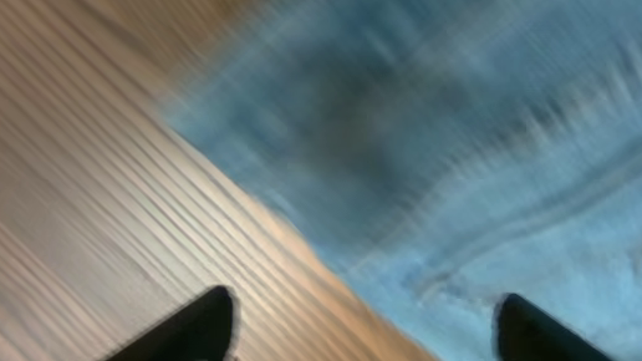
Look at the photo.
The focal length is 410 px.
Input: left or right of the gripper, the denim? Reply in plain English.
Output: I'd say right.
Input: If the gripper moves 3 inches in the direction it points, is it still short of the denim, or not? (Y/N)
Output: Y
